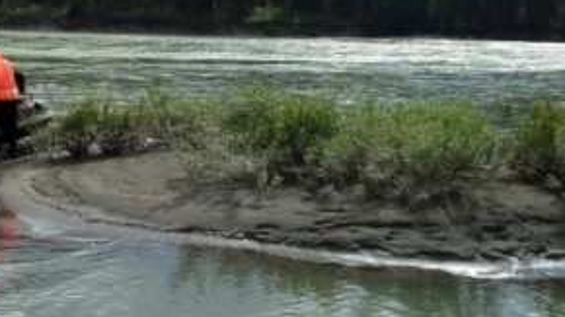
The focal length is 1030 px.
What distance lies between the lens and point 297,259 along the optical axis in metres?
13.7

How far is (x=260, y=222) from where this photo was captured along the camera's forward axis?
1481 cm

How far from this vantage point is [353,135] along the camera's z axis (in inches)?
625

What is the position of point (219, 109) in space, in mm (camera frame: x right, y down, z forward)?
(-1166, -895, 18821)

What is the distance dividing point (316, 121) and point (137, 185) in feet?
10.2

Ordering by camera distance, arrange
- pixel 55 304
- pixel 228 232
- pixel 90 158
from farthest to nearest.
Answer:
pixel 90 158
pixel 228 232
pixel 55 304

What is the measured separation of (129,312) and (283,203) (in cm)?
450

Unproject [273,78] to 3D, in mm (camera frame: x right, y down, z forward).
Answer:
(-413, -3717, 47681)

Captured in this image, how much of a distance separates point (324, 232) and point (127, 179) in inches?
168

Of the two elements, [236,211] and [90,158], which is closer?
[236,211]

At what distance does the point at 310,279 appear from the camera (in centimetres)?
1291

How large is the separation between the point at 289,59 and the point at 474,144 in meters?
56.9

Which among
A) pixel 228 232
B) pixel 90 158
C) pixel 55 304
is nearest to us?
pixel 55 304

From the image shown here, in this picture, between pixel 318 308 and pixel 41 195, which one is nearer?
pixel 318 308

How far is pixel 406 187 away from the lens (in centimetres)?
1470

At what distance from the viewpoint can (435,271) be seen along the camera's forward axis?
44.0 feet

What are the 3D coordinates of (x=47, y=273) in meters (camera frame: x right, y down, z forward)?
(-2.88, 1.41, 12.55)

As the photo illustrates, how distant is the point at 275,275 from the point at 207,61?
2032 inches

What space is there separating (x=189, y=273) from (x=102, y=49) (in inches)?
2669

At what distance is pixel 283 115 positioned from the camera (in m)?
16.7

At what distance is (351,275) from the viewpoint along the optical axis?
43.2 ft

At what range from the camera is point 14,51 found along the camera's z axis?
227ft

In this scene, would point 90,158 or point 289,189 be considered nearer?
point 289,189
